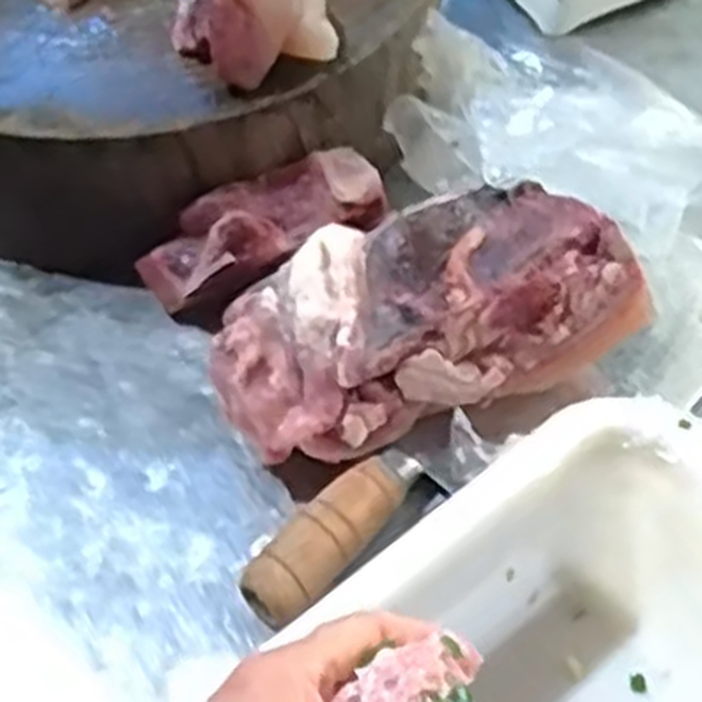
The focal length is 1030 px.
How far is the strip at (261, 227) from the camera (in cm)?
57.1
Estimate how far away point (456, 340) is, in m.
0.483
